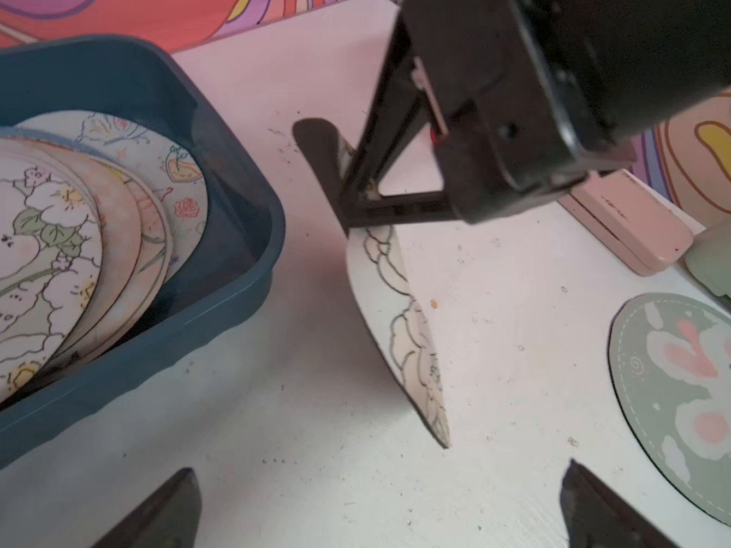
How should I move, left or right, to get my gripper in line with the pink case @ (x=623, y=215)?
Right

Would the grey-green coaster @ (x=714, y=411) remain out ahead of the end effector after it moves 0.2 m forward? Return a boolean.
False

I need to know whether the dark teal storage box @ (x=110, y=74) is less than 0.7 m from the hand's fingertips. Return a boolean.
True

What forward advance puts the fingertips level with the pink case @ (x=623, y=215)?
10.7 in

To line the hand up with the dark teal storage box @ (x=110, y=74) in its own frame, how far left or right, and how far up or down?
8.5 in left, 3.7 in up

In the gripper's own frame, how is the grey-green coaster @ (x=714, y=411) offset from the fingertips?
10.6 in right, 5.1 in down, 6.1 in forward

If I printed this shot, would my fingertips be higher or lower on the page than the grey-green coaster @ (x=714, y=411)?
Lower

